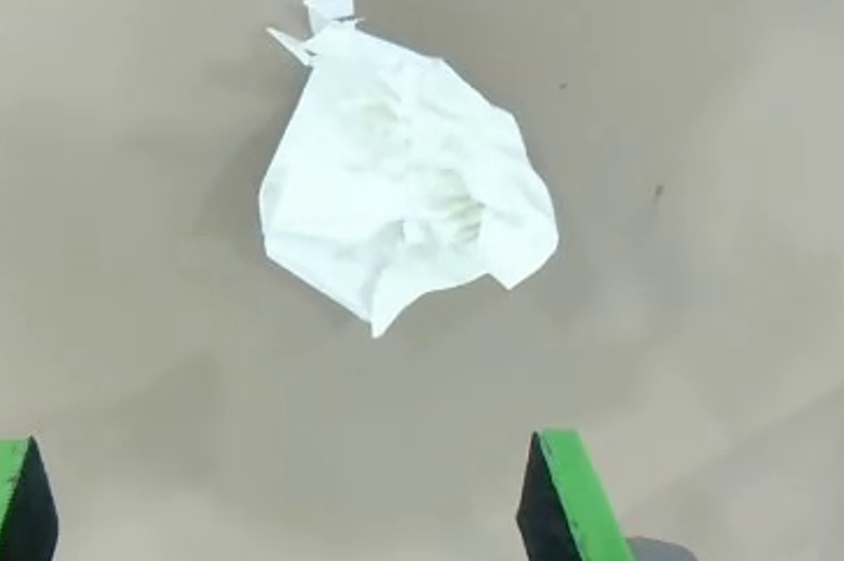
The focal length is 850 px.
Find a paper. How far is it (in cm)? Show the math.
Pixel: (402, 191)
Edges: (307, 282), (459, 77)
Span in the image = √((459 - 307)² + (282 - 77)²) = 255 px
Real span ≈ 7.0 cm
Depth = focal length · real span / span in the image = 850 · 7.0 / 255 = 23.3 cm
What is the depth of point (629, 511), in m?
0.284
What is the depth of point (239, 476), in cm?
28.7
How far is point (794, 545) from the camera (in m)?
0.290
